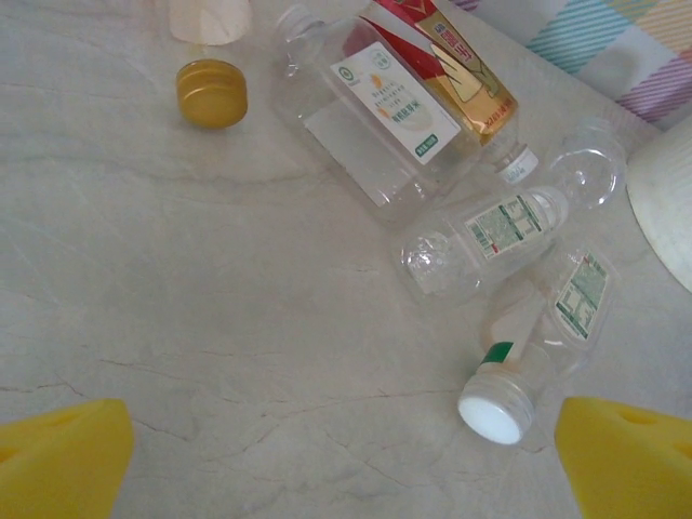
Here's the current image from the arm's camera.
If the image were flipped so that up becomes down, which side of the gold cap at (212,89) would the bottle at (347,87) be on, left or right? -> Right.
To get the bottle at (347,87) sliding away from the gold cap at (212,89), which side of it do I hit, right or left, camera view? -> Left.
